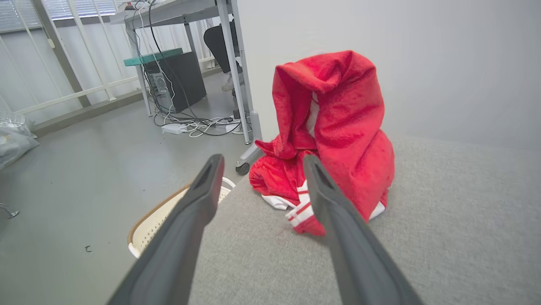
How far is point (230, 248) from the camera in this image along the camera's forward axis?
0.814 ft

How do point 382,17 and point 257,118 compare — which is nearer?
point 382,17

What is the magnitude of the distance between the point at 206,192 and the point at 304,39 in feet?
2.473

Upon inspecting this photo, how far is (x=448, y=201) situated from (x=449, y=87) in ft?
1.572

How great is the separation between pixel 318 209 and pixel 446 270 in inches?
7.75

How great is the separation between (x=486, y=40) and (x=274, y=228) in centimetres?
67.1

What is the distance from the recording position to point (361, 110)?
0.232 m

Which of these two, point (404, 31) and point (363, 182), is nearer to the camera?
point (363, 182)

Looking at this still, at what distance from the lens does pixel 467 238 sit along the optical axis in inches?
7.95

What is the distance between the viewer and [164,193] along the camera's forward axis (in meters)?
0.979

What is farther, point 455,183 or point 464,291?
point 455,183

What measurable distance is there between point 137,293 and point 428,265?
0.243 metres

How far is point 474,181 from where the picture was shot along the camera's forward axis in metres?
0.264

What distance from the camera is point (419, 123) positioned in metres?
0.638

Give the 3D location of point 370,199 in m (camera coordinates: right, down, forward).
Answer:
(0.097, 0.051, 0.197)

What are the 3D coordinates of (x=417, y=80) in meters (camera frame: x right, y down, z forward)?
(0.432, -0.193, 0.589)

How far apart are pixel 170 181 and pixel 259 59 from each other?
728 millimetres

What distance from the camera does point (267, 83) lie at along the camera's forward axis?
878 millimetres

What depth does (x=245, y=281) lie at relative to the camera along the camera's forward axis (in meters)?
0.212

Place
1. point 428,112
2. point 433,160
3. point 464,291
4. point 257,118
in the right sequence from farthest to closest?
point 257,118 > point 428,112 > point 433,160 > point 464,291

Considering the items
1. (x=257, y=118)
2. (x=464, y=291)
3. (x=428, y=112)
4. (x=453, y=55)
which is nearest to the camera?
(x=464, y=291)

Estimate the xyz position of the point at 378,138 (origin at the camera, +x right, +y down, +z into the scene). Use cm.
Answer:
(12.1, -0.9, 22.7)

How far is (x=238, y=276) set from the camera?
219 millimetres
